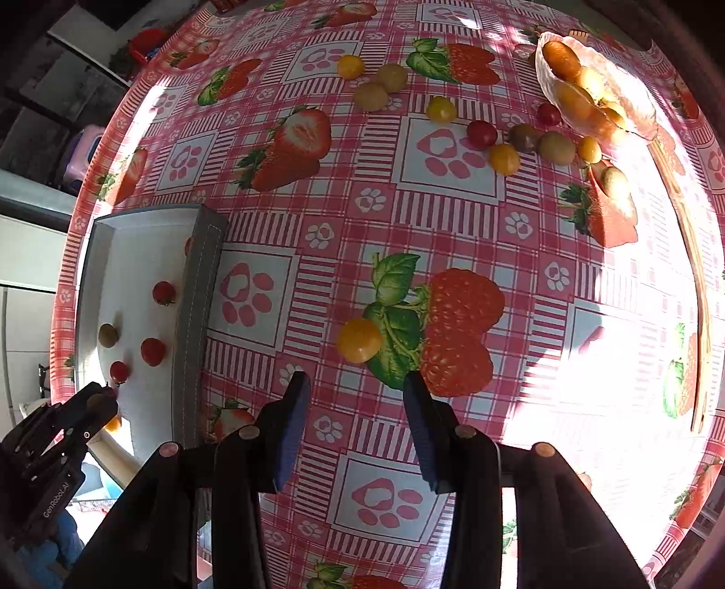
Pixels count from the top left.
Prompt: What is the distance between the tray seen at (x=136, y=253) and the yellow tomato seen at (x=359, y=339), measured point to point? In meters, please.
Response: I get 0.246 meters.

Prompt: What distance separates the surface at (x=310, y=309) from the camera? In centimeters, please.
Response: 17.3 centimeters from the camera.

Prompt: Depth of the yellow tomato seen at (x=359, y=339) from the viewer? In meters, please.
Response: Somewhere near 0.154 meters.

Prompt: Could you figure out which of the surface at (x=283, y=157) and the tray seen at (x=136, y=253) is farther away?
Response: The tray seen at (x=136, y=253) is further away.

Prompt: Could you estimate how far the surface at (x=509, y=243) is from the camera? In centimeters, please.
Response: Roughly 14.9 centimeters from the viewpoint.

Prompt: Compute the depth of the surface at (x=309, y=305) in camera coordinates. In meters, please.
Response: Roughly 0.174 meters.

